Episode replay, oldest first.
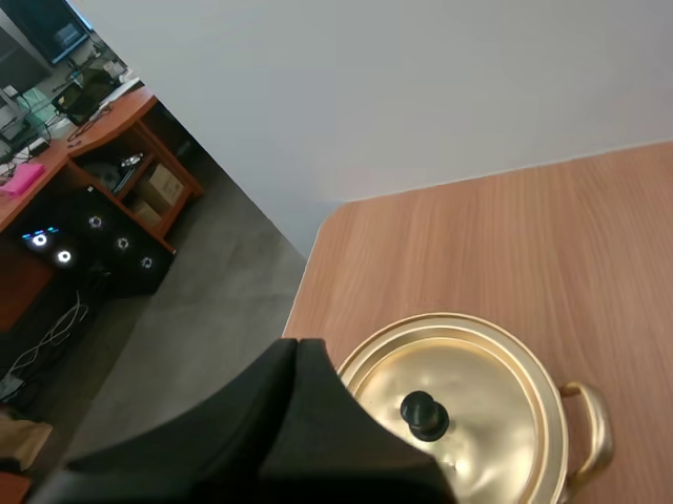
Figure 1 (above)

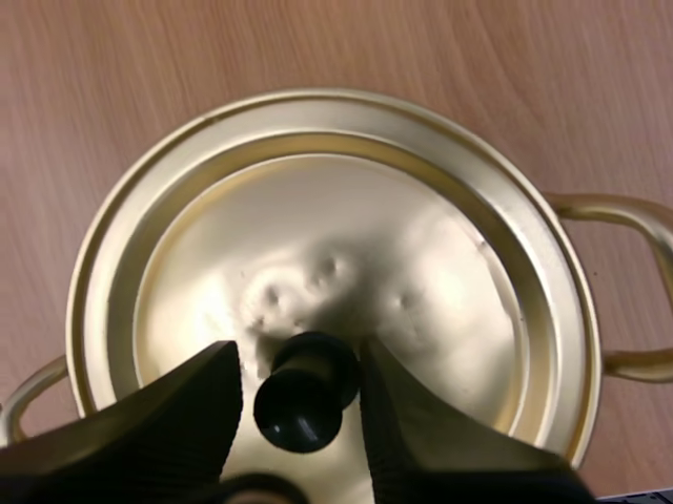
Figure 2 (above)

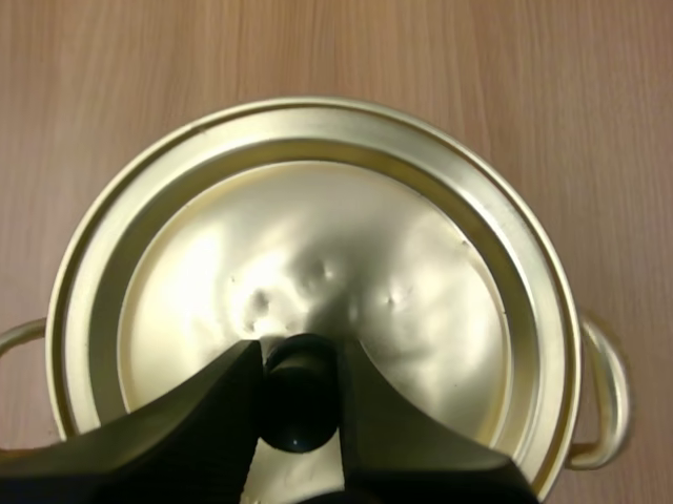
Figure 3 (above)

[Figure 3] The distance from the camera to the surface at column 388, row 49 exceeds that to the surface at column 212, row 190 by 0.08 meters.
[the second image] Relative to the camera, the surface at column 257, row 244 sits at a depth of 0.13 meters.
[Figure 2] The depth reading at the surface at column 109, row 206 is 0.13 meters.
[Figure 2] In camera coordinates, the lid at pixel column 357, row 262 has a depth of 0.13 meters.
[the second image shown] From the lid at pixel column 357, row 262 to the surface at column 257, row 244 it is 0.03 meters.
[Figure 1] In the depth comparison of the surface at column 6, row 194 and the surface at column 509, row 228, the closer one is the surface at column 509, row 228.
